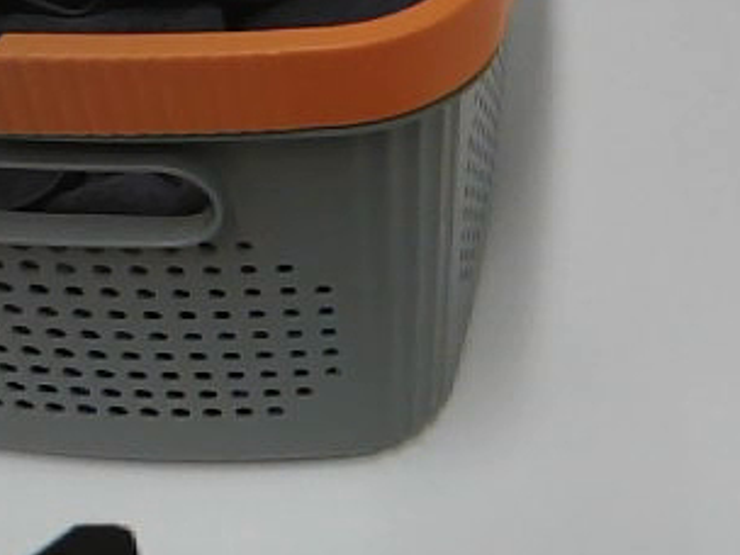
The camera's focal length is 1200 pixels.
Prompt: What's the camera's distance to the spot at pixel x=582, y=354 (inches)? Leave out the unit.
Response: 18.3

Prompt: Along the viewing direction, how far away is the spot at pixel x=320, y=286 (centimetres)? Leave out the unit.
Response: 35.5

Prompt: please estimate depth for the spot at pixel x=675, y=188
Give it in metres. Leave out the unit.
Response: 0.526

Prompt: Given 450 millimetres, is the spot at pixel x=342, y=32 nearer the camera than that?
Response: Yes

